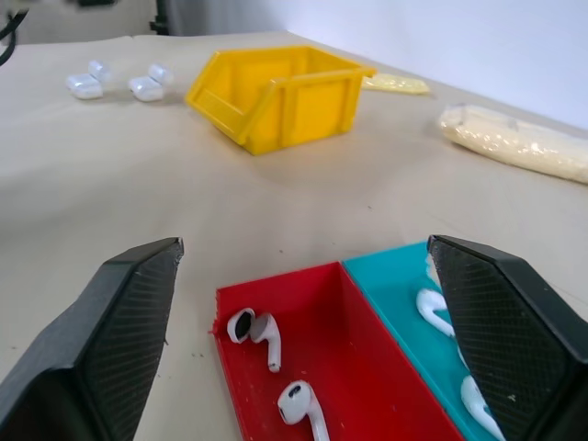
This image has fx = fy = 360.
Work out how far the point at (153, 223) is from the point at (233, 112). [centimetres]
About 15.2 centimetres, straight-line.
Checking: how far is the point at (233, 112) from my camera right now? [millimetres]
Roughly 362 millimetres.
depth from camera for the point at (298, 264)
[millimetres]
Looks like 248 millimetres.
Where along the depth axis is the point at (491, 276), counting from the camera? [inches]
Somewhere near 2.9 inches.
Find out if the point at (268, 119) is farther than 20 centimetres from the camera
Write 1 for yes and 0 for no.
1
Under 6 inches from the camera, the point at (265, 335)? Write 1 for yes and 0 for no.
0
